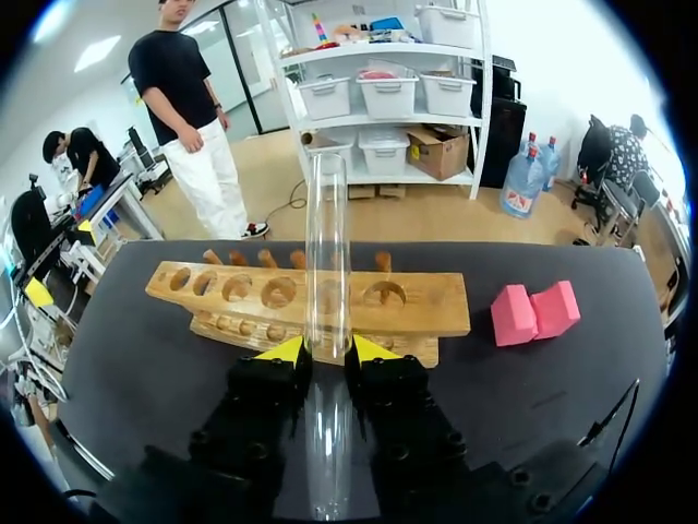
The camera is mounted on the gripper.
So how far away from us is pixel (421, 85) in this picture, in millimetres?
989
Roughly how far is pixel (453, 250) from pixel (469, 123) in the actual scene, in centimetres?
122
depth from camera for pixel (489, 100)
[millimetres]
839
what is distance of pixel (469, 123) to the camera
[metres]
0.98
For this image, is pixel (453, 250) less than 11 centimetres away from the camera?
no
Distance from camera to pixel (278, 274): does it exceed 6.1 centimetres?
yes
